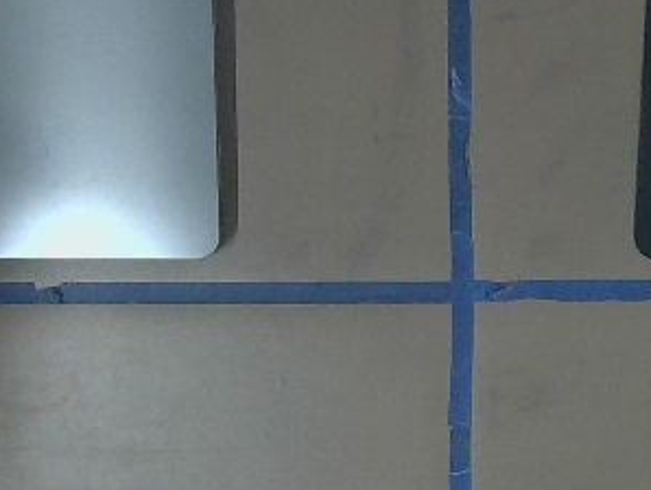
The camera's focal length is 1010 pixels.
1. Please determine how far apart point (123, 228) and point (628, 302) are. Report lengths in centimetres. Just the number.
22.6
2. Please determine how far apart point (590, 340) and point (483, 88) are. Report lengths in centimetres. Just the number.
12.2
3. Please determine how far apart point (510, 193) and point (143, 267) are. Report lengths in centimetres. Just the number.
16.7
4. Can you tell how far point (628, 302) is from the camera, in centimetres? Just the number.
44.3
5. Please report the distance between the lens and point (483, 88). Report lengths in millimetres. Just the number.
441
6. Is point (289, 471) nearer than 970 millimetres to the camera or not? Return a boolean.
true
